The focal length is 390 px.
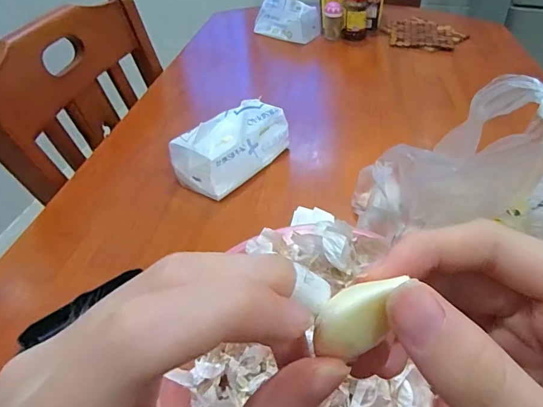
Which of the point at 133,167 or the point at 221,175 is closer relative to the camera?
the point at 221,175

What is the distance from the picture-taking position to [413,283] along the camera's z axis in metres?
0.095

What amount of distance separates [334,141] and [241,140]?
0.600ft

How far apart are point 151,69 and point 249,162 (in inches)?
18.14

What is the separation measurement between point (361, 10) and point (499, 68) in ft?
1.196

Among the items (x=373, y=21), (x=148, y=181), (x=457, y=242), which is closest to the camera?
(x=457, y=242)

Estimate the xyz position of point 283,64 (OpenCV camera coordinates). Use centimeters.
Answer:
(3.3, -32.0, 86.5)

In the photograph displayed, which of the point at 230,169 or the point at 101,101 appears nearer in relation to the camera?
the point at 230,169

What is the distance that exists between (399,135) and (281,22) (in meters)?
0.516

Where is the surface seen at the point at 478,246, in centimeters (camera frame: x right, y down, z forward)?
(5.8, 1.2, 10.2)

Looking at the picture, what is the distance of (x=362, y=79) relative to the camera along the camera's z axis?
2.690 ft

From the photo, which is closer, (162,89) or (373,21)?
(162,89)

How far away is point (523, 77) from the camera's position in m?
0.215

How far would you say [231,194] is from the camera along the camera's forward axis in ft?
1.883

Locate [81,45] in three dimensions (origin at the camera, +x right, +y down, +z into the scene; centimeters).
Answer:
(-32.7, -28.7, 74.0)

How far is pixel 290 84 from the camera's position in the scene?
0.793 metres

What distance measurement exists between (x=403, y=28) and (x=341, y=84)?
34.9 centimetres

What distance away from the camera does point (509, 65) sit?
787 mm

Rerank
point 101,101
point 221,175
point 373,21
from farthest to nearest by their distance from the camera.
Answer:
point 373,21, point 101,101, point 221,175

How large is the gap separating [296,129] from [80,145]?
36.3cm

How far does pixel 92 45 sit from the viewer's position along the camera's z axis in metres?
0.760

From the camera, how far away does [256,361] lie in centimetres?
34.2

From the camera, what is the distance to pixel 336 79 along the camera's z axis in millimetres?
816
